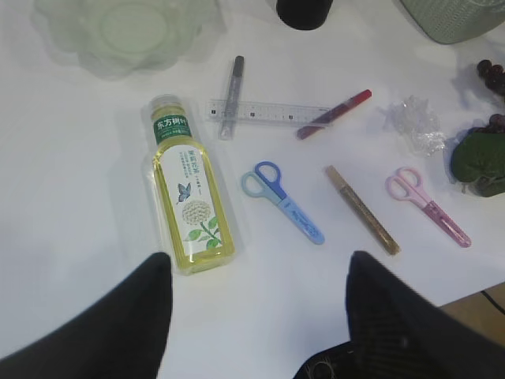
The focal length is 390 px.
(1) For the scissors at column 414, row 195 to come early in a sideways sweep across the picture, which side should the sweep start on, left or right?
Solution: Right.
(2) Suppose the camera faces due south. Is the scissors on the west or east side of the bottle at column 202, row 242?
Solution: West.
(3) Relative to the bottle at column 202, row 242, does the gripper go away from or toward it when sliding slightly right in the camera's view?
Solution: Away from.
